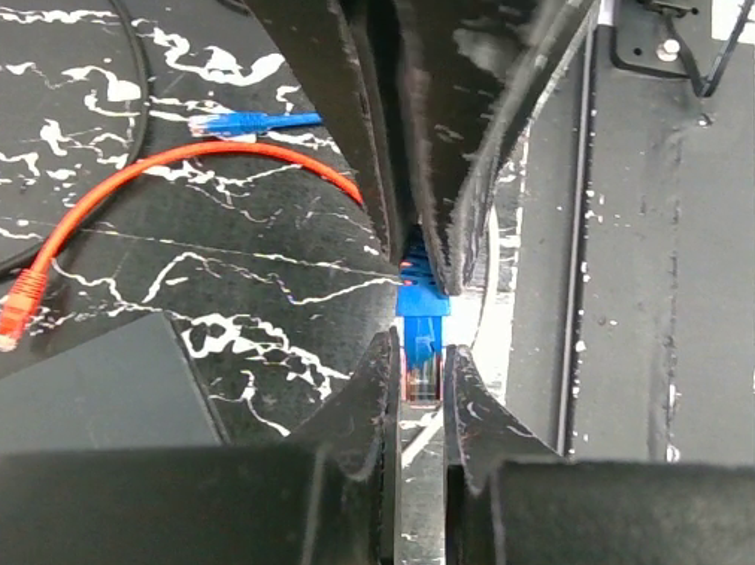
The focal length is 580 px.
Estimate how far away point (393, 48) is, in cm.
8.0
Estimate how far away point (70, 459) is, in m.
0.033
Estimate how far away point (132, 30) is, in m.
0.358
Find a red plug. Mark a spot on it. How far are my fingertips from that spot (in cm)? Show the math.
Where the fingertips would meet: pixel (428, 355), depth ~ 14.9 cm
Red plug: pixel (21, 304), depth ~ 30.6 cm
Forward = object depth - fingertip depth = 30.6 - 14.9 = 15.7 cm
Right of the fingertips ~ -21.9 cm
Down from the fingertips ~ -0.6 cm
Straight-line distance = sqrt(forward**2 + right**2 + down**2) = sqrt(15.7**2 + (-21.9)**2 + (-0.6)**2) = 27.0 cm
